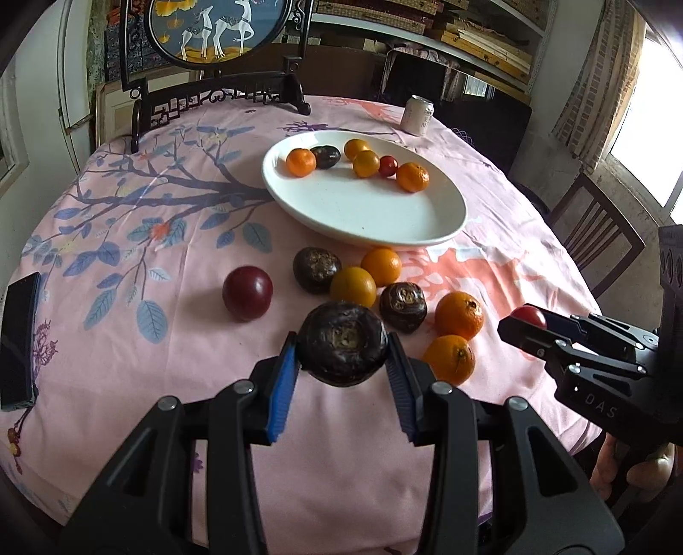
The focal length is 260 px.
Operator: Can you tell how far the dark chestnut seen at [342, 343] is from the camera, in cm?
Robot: 10.9
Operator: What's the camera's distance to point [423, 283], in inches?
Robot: 9.7
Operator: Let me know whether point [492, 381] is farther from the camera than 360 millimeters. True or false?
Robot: False
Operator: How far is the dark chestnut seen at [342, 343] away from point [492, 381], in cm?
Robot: 16.8
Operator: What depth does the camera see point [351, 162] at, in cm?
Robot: 36.0
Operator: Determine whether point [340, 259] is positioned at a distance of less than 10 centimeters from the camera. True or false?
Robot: False
